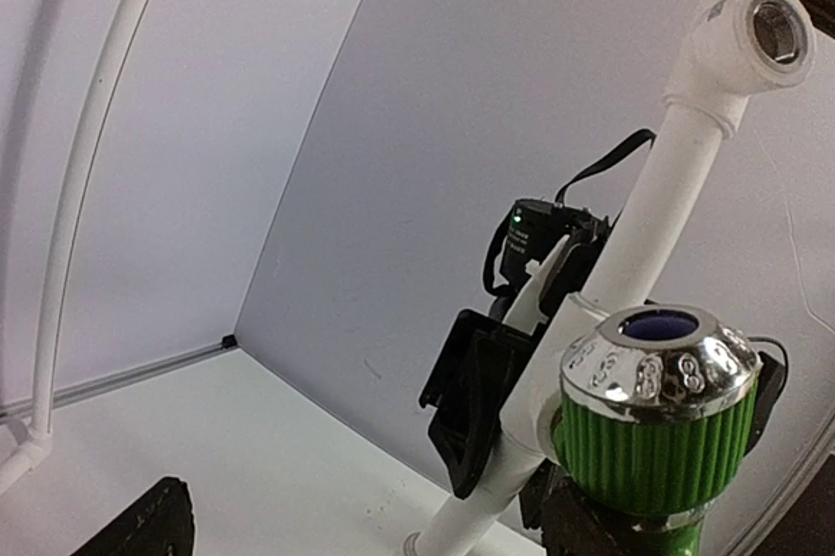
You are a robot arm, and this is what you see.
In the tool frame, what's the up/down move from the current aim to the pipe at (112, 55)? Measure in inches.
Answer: up by 3.5
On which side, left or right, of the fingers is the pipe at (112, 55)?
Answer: left
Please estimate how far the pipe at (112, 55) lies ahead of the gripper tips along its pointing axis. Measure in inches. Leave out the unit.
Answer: 12.7
